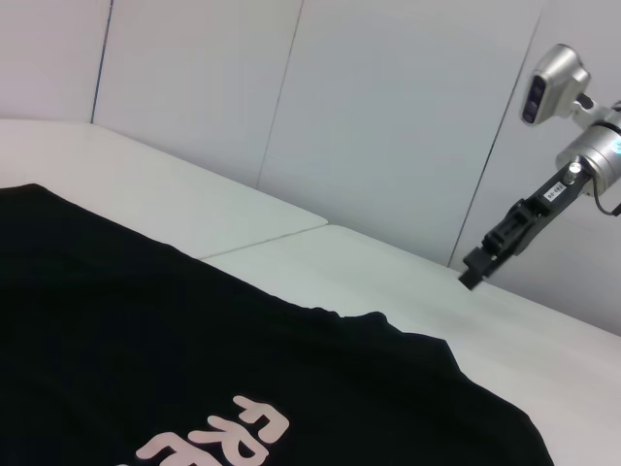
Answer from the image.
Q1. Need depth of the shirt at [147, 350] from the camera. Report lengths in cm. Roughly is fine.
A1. 44 cm.

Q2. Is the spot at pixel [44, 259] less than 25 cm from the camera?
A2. no

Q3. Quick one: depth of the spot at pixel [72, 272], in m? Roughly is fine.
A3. It's roughly 0.53 m from the lens.

